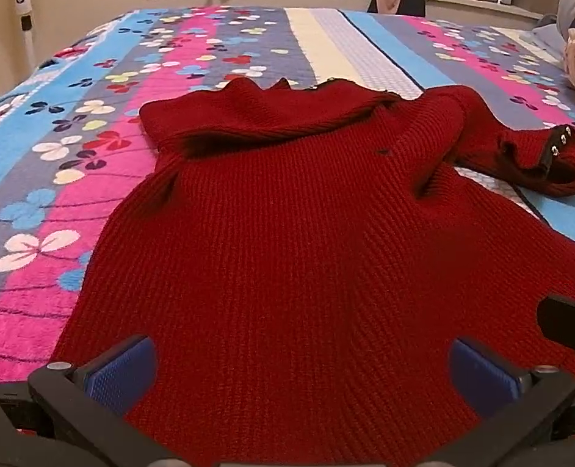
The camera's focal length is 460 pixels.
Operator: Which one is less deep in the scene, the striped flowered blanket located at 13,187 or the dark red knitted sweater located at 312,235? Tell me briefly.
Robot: It looks like the dark red knitted sweater is nearer.
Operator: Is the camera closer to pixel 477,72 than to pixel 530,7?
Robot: Yes
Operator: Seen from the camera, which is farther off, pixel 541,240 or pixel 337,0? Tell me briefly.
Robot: Farther: pixel 337,0
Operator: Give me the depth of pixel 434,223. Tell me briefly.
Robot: Looks like 33.2 cm.
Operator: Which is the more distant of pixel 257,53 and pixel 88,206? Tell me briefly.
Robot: I'd go with pixel 257,53.
